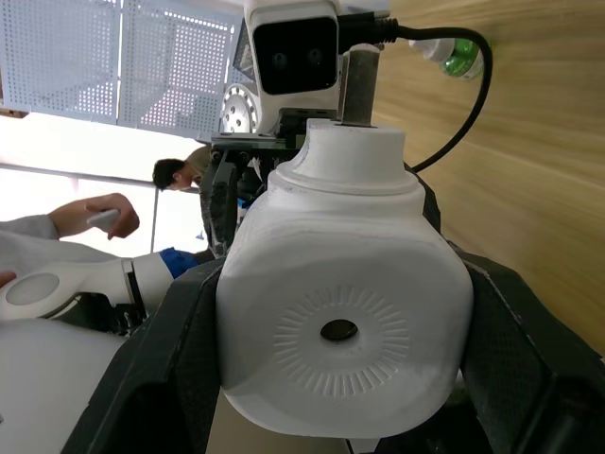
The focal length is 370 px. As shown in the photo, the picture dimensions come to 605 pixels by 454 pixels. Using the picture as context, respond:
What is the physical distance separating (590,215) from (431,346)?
0.744 feet

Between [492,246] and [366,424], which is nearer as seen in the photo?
[366,424]

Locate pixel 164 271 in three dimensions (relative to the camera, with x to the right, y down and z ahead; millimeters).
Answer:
(-127, 40, 340)

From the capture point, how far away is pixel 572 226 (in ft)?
0.82

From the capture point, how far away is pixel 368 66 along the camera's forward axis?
3.43 inches

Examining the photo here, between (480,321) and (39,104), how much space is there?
156.7 centimetres

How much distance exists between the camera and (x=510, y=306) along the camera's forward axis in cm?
6.7

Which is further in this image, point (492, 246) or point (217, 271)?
point (492, 246)

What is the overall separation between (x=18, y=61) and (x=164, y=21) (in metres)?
0.49

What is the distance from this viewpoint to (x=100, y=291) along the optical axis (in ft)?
1.03

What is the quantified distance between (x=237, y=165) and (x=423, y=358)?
146 mm

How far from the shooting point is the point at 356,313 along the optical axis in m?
0.08

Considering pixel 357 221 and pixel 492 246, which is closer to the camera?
pixel 357 221

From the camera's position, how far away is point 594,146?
0.24 m

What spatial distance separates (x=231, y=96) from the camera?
0.30 m

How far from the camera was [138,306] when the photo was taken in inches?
12.56

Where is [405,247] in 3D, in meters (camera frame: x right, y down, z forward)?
(0.021, 0.004, 0.074)
